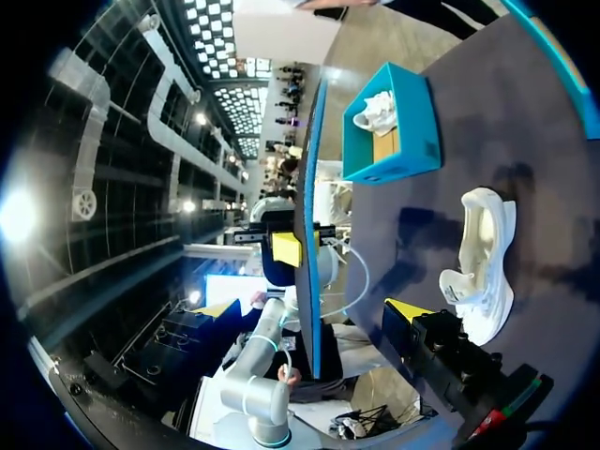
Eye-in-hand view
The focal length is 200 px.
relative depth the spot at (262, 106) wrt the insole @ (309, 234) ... 6.32 m
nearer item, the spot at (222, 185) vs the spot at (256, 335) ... the spot at (256, 335)
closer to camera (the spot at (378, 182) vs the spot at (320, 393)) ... the spot at (378, 182)
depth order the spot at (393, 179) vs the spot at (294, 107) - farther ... the spot at (294, 107)
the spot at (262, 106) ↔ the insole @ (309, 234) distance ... 8.23 m
